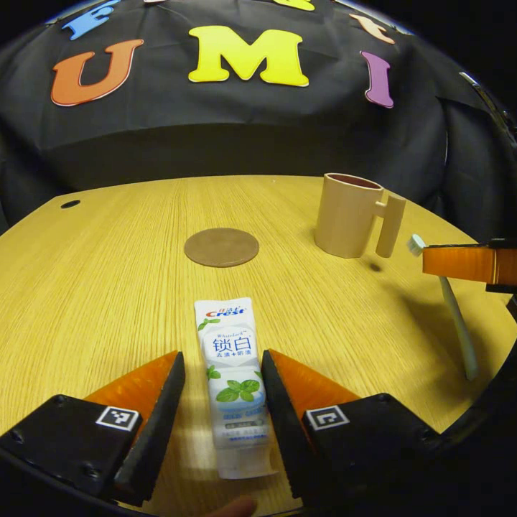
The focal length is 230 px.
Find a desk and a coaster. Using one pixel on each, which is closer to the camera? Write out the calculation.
Desk: pixel (70, 301), depth: about 19.8 cm
Coaster: pixel (221, 246), depth: about 28.5 cm
Comparison: 19.8 < 28.5
Closer to the camera: desk
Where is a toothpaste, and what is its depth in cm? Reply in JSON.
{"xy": [232, 378], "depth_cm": 12.6}
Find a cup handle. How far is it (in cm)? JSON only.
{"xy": [390, 225], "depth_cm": 19.7}
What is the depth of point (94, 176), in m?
0.539
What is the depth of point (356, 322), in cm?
17.7
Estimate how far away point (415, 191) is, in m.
0.684
